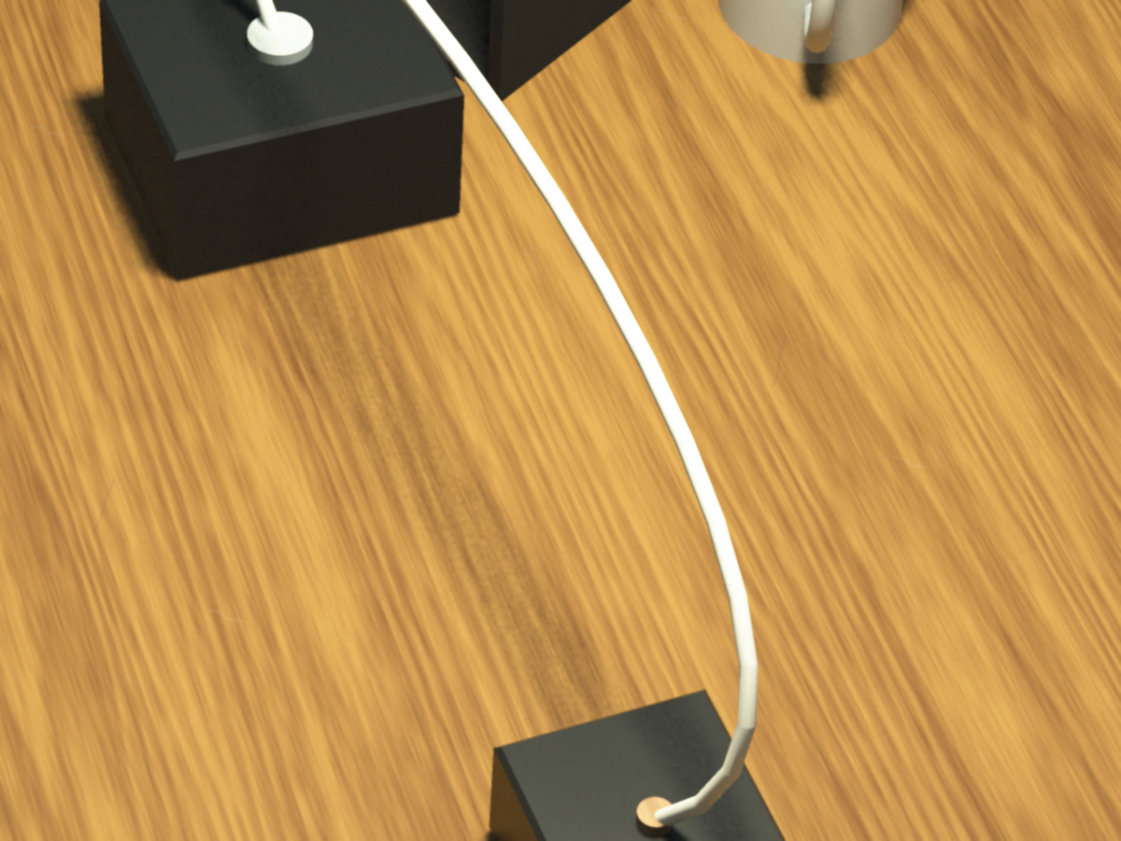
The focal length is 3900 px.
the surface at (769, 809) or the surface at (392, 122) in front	surface at (769, 809)
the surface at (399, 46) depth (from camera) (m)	1.49
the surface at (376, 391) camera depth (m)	1.45
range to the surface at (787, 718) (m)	1.35
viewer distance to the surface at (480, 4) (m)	1.59
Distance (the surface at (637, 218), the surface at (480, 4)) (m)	0.13
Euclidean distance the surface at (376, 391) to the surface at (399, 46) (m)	0.14
